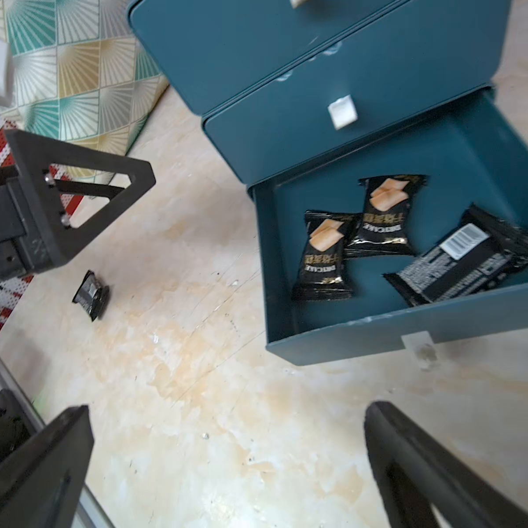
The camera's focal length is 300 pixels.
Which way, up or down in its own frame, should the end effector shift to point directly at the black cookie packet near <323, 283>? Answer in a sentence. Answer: To aim directly at the black cookie packet near <323, 283>, the end effector must shift, in its own frame, down.
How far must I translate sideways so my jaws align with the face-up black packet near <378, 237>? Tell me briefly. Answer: Something like 12.7 centimetres to the right.
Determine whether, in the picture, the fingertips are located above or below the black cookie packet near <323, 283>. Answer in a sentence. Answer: The fingertips appear below the black cookie packet near <323, 283> in the picture.
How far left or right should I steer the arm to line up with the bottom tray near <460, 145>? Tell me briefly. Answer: Roughly 20.8 centimetres to the right for the bottom tray.
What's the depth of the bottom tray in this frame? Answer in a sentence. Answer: The camera is 26.2 centimetres from the bottom tray.
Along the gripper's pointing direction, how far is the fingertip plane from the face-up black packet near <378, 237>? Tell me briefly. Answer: 16.7 centimetres in the pointing direction.
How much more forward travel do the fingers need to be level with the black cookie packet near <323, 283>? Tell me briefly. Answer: Approximately 15.9 centimetres.
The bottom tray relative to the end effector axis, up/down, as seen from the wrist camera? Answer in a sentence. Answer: The bottom tray is 5.5 centimetres up.
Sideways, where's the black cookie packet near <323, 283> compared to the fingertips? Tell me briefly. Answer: Estimate: 8.4 centimetres to the right.
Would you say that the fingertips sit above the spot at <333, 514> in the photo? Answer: Yes.
